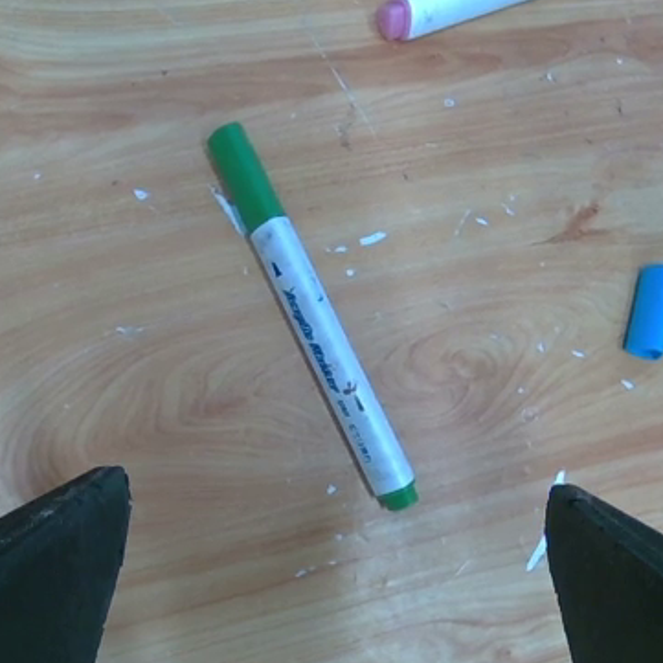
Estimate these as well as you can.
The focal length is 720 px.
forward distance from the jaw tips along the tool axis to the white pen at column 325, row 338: 6.7 centimeters
